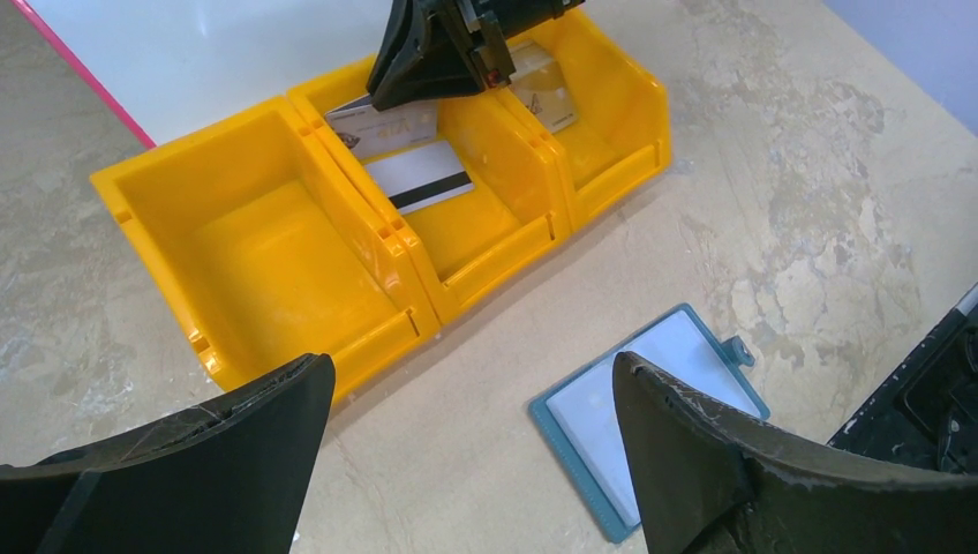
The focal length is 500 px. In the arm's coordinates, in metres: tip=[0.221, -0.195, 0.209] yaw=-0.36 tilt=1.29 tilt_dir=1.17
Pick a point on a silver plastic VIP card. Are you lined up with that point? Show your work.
Silver plastic VIP card: pixel (375, 132)
Where the gripper would land if it went straight down: (438, 452)
Offset right in the picture ~ -0.061 m
Offset up in the picture ~ 0.226 m
Picture right, in the arm's axes = (cos(yaw), sin(yaw)) = (cos(-0.36), sin(-0.36)) = (0.936, -0.352)
Picture up, in the arm's axes = (-sin(yaw), cos(yaw)) = (0.352, 0.936)
Move = offset right * picture right + offset up * picture up = -0.061 * (0.936, -0.352) + 0.226 * (0.352, 0.936) = (0.022, 0.233) m
Goal = tip + move = (0.221, -0.195) + (0.022, 0.233) = (0.243, 0.038) m
Length of the move = sqrt(0.022**2 + 0.233**2) = 0.234 m
Lined up (within 0.02 m)? 0.234 >= 0.02, so no
